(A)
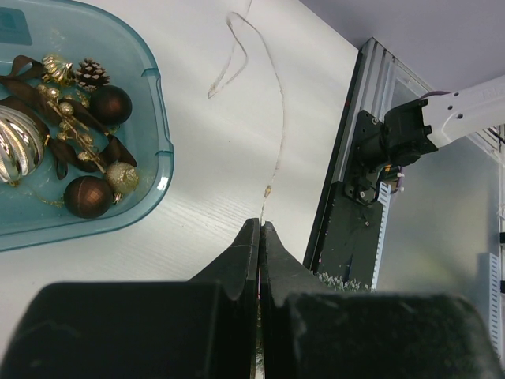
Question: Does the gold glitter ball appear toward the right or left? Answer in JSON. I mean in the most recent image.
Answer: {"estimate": "left"}

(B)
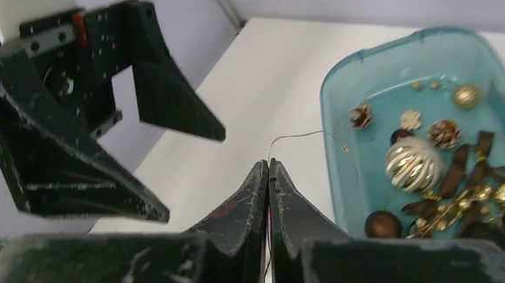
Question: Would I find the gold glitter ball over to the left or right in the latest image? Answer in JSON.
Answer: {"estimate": "right"}

